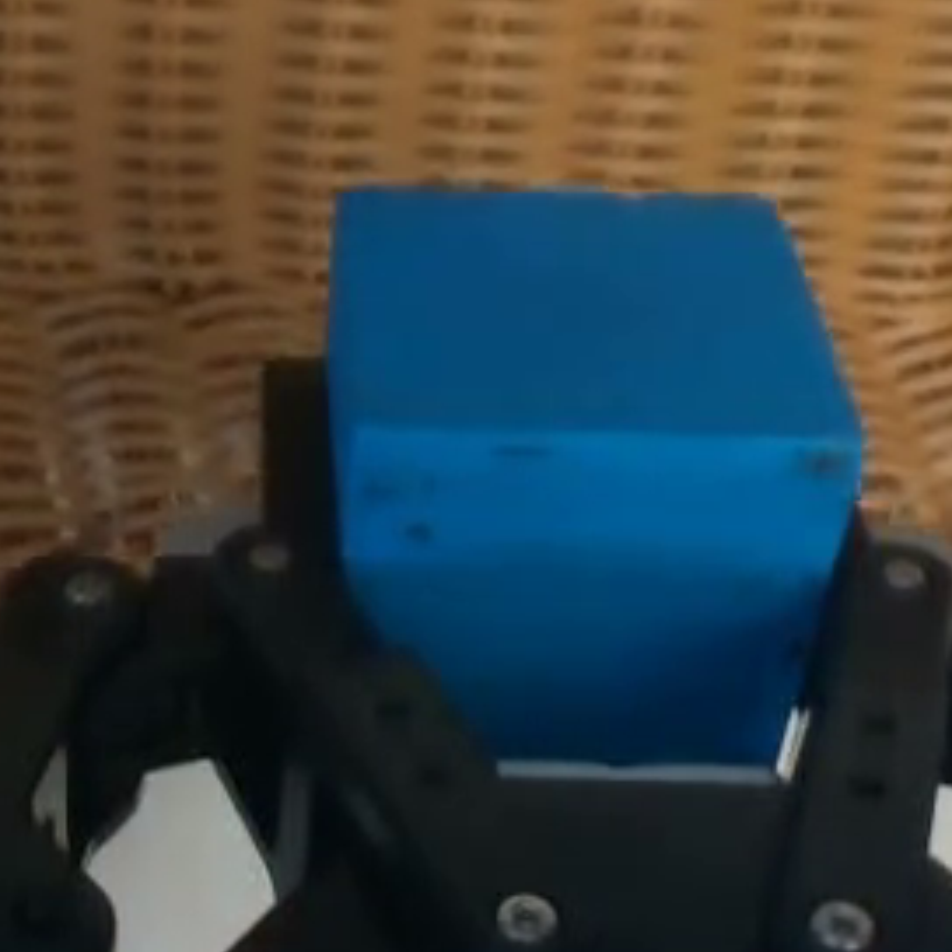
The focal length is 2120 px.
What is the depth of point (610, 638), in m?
0.19
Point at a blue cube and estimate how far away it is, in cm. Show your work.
Pixel: (596, 425)
Edges: (337, 477), (859, 477)
Size in the image = 859 - 337 = 522 px
Actual size: about 4.3 cm
Distance from the camera = focal length * actual size / size in the image = 2120 * 4.3 / 522 = 17.5 cm
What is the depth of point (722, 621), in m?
0.18
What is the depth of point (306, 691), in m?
0.16
